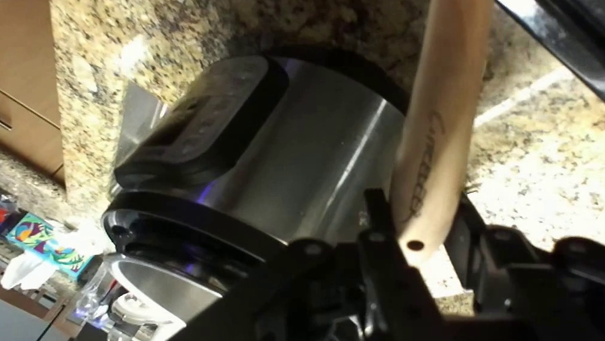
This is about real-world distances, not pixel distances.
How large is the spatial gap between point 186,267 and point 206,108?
4.11 inches

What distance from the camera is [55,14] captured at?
20.09 inches

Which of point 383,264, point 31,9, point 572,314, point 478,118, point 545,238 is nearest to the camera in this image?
point 572,314

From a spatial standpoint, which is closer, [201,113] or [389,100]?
[201,113]

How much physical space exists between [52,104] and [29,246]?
1.475ft

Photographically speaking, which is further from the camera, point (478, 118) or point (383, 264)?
point (478, 118)

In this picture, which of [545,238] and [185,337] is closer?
[185,337]

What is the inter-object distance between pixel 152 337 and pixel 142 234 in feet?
4.06

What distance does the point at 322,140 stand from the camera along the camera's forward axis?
0.29 metres

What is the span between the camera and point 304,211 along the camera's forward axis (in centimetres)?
26.4

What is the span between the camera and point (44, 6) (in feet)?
4.34

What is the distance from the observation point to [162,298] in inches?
15.46

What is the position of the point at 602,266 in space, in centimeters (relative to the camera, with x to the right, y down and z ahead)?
(7.6, 2.4, 10.5)

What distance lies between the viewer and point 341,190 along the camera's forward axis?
0.28 meters

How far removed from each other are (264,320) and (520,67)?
278 millimetres

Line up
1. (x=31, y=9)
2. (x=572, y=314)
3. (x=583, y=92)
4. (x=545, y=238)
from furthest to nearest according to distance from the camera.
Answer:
(x=31, y=9)
(x=545, y=238)
(x=583, y=92)
(x=572, y=314)

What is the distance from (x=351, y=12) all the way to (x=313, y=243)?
0.25m

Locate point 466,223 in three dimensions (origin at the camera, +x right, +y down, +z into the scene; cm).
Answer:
(5.2, 1.7, 13.5)

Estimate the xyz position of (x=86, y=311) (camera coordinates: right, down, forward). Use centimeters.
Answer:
(-62.5, 41.3, 133.7)

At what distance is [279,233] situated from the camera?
25.3 cm

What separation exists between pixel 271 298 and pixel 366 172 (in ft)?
0.66

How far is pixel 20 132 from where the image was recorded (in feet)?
3.86

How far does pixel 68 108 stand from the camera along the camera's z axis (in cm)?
69.0
